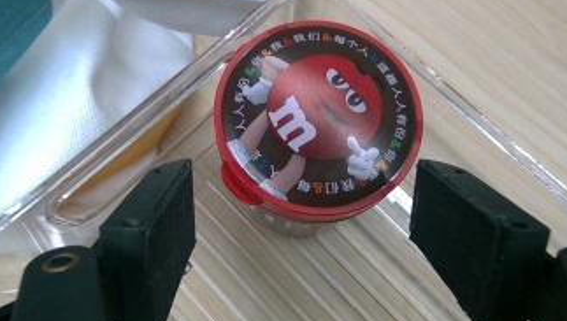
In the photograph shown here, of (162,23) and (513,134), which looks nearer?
(162,23)

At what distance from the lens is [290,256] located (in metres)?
0.181

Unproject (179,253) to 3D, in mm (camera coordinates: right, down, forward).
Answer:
(-24, 21, 87)

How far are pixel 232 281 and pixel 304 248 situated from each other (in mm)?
37

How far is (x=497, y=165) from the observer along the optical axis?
202 mm

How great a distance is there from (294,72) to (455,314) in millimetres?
138

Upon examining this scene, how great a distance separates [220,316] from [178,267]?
98 mm

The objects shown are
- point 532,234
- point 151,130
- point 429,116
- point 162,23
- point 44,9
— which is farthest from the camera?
point 429,116

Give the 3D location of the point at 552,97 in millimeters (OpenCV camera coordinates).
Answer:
(149, -35, 216)

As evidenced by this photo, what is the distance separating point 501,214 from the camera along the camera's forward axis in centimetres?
7.4

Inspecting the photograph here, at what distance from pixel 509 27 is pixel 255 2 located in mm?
164

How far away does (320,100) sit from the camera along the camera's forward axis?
11.5cm

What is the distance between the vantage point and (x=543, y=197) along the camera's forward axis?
19.9cm

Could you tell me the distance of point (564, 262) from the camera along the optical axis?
66 millimetres

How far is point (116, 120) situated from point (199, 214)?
0.066 metres

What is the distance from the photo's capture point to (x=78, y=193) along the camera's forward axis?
161 mm

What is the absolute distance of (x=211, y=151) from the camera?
193 millimetres

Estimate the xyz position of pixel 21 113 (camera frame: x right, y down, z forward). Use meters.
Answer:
(-0.088, -0.016, 0.125)

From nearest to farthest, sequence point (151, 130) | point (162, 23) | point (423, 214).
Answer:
point (423, 214) < point (162, 23) < point (151, 130)

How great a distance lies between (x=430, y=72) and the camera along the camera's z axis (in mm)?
216

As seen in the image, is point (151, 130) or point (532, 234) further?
point (151, 130)

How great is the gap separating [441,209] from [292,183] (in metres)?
0.040
